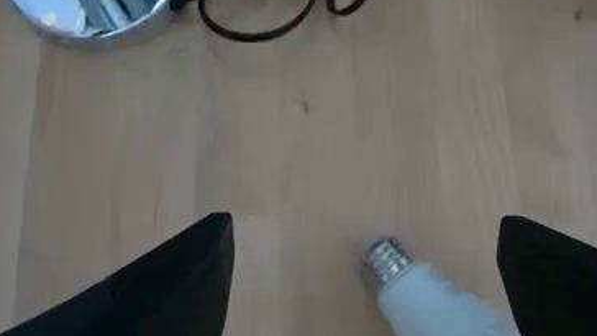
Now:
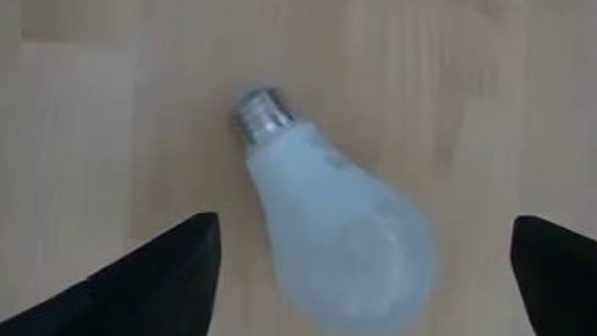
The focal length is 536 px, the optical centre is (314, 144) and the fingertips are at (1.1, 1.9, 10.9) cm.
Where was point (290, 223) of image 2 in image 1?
out of view
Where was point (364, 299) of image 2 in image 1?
out of view
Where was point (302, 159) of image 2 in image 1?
[425, 293]
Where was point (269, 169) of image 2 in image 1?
[399, 304]
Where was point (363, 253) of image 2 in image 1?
out of view
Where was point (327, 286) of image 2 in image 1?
out of view
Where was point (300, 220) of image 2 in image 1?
out of view
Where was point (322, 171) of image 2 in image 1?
[443, 301]
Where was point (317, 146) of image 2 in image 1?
[435, 281]
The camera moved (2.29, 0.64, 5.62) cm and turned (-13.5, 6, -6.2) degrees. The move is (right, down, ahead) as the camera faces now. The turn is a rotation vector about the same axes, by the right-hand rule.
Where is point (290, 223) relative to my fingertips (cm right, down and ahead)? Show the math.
Match in image 1: out of view, so can't triangulate
Depth by eye ≈ 18.5 cm
Right of the camera = (x - centre x) × depth / focal length = (290 - 314) × 18.5 / 536 = -0.8 cm
Down from the camera = (y - centre y) × depth / focal length = (223 - 144) × 18.5 / 536 = 2.7 cm
Offset = (right, down, depth) - fingertips = (-0.8, 2.7, 18.5) - (1.1, 1.9, 10.9) = (-1.9, 0.8, 7.6) cm
Would closing now pinch that exact spot? no
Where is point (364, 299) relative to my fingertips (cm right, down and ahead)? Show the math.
Match in image 1: out of view, so can't triangulate
Depth by eye ≈ 17.2 cm
Right of the camera = (x - centre x) × depth / focal length = (364 - 314) × 17.2 / 536 = 1.6 cm
Down from the camera = (y - centre y) × depth / focal length = (299 - 144) × 17.2 / 536 = 5.0 cm
Offset = (right, down, depth) - fingertips = (1.6, 5.0, 17.2) - (1.1, 1.9, 10.9) = (0.5, 3.1, 6.3) cm
Would closing now pinch that exact spot? no
